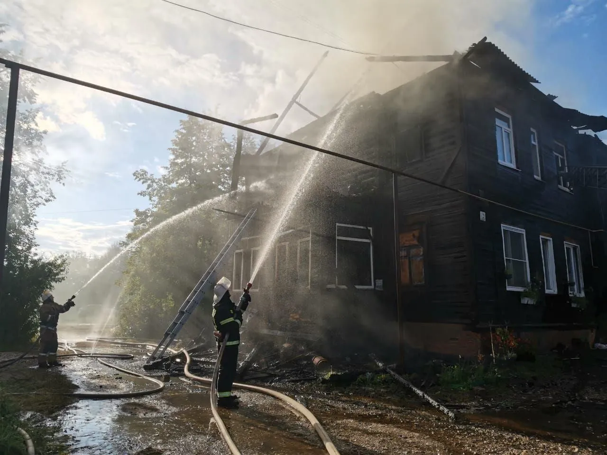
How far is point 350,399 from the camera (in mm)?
7012

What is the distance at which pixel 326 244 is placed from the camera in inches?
447

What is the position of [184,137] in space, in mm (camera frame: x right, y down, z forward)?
(-9905, -7533, 33031)

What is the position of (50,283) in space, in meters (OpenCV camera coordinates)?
(-11.96, 2.64, 18.73)

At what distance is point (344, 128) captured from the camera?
15.3 metres

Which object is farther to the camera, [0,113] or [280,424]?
[0,113]

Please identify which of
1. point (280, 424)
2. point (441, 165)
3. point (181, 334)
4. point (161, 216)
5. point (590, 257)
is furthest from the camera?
point (161, 216)

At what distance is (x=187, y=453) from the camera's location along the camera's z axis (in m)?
4.19

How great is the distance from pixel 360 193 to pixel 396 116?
3.05 m

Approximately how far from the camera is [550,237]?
13070mm

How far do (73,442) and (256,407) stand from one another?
2.55m

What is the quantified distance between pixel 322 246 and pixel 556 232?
8314 millimetres

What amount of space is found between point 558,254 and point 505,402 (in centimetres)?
845

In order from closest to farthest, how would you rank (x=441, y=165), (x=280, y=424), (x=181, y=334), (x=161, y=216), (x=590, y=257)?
(x=280, y=424) < (x=441, y=165) < (x=590, y=257) < (x=181, y=334) < (x=161, y=216)

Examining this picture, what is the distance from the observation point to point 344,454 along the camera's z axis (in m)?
4.19

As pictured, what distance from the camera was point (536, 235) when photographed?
12.5 m

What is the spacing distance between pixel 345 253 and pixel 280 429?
7008 mm

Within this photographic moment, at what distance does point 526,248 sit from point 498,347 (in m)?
3.73

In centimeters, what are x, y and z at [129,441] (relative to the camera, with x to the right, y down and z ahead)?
(-200, 246, 455)

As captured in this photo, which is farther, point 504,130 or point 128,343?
point 128,343

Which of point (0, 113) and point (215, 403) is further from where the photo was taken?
point (0, 113)

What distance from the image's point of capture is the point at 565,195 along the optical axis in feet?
47.4

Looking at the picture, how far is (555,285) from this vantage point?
12812mm
